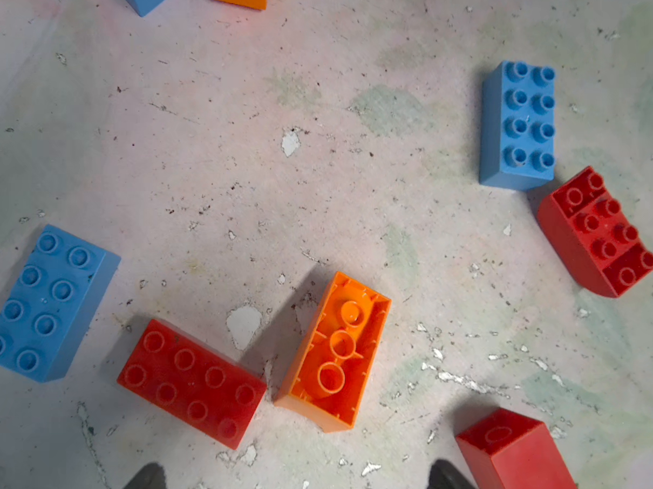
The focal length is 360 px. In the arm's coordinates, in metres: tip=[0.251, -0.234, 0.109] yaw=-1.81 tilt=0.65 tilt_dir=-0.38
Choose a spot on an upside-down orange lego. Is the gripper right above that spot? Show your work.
Upside-down orange lego: at (333, 353)
Spot straight below the gripper: (280, 404)
Gap right in the image ≈ 0.024 m
Gap up in the image ≈ 0.023 m
Image right, in the arm's axes = (cos(yaw), sin(yaw)) = (cos(-1.81), sin(-1.81)) = (-0.237, -0.972)
Image up, in the arm's axes = (-sin(yaw), cos(yaw)) = (0.972, -0.237)
Move = gap right × image right + gap up × image up = 0.024 × (-0.237, -0.972) + 0.023 × (0.972, -0.237) = (0.017, -0.029) m
Target = tip + move = (0.251, -0.234) + (0.017, -0.029) = (0.268, -0.263) m
Length of the move = √(0.017² + (-0.029)²) = 0.034 m
Lined up (within 0.02 m)? 0.034 ≥ 0.02, so no
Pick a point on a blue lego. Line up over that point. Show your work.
Blue lego: at (47, 302)
Spot straight below the gripper: (280, 404)
Gap right in the image ≈ -0.109 m
Gap up in the image ≈ 0.046 m
Image right, in the arm's axes = (cos(yaw), sin(yaw)) = (cos(-1.81), sin(-1.81)) = (-0.237, -0.972)
Image up, in the arm's axes = (-sin(yaw), cos(yaw)) = (0.972, -0.237)
Move = gap right × image right + gap up × image up = -0.109 × (-0.237, -0.972) + 0.046 × (0.972, -0.237) = (0.071, 0.095) m
Target = tip + move = (0.251, -0.234) + (0.071, 0.095) = (0.322, -0.139) m
Length of the move = √(0.071² + 0.095²) = 0.119 m
Lined up before the move (within 0.02 m)? 0.119 ≥ 0.02, so no
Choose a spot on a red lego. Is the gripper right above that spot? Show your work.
Red lego: at (190, 383)
Spot straight below the gripper: (280, 404)
Gap right in the image ≈ -0.042 m
Gap up in the image ≈ 0.010 m
Image right, in the arm's axes = (cos(yaw), sin(yaw)) = (cos(-1.81), sin(-1.81)) = (-0.237, -0.972)
Image up, in the arm's axes = (-sin(yaw), cos(yaw)) = (0.972, -0.237)
Move = gap right × image right + gap up × image up = -0.042 × (-0.237, -0.972) + 0.010 × (0.972, -0.237) = (0.020, 0.038) m
Target = tip + move = (0.251, -0.234) + (0.020, 0.038) = (0.271, -0.196) m
Length of the move = √(0.020² + 0.038²) = 0.043 m
Lined up (within 0.02 m)? 0.043 ≥ 0.02, so no
